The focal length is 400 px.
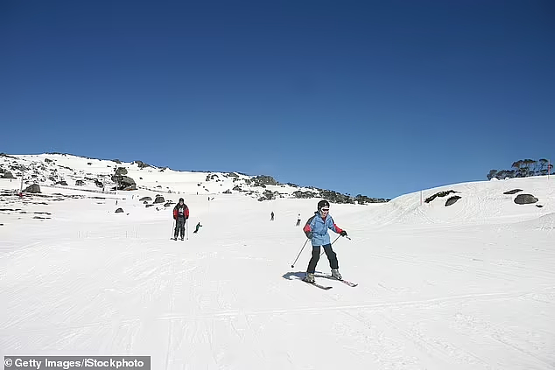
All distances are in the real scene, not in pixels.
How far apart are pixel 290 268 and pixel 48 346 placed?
6.81 meters

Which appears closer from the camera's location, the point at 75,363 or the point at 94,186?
the point at 75,363

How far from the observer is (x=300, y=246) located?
16.7 m

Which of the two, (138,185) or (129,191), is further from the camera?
(138,185)

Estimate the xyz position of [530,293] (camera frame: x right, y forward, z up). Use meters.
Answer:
(4.77, 7.51, -2.05)

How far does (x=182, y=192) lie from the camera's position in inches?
2773

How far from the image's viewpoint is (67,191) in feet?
165

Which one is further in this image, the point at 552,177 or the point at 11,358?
the point at 552,177

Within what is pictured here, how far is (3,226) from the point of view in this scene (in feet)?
81.1

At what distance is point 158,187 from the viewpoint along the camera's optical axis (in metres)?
74.4

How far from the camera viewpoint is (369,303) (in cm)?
694

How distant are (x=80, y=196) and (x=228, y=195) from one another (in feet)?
76.4

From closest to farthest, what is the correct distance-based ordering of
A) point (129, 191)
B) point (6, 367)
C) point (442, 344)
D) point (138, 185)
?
point (6, 367) → point (442, 344) → point (129, 191) → point (138, 185)

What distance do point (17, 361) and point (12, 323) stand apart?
1.64 meters

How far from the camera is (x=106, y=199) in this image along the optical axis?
47.6 metres

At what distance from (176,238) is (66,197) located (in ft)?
107

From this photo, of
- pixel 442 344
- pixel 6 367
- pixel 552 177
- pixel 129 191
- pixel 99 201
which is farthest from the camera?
pixel 129 191

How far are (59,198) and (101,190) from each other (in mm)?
15134

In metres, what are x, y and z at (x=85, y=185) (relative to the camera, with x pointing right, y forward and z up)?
(-30.20, 62.53, 0.00)

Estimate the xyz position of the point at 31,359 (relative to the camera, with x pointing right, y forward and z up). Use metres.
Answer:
(-2.74, 4.43, -1.94)

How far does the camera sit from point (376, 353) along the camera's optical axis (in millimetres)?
4645

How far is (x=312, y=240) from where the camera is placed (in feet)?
29.1

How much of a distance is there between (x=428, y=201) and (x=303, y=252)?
22.5m
